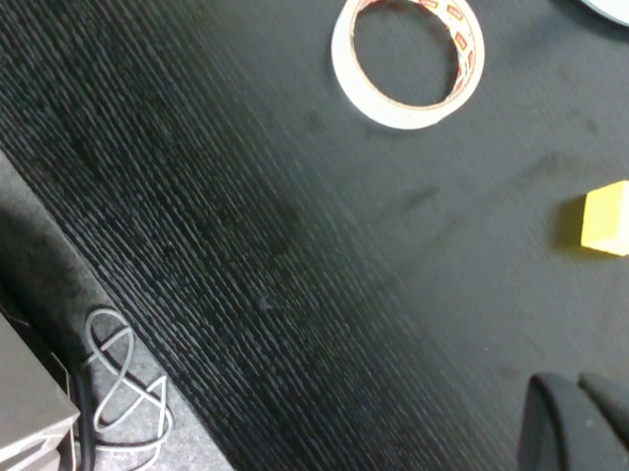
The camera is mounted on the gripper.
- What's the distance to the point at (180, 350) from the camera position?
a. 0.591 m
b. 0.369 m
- b
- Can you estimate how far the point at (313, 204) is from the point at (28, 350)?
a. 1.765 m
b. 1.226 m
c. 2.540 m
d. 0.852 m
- d
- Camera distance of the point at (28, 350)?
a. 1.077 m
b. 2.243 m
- a
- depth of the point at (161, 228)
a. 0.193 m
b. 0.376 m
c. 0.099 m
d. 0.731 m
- b
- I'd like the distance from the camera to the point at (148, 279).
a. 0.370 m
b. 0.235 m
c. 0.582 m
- a
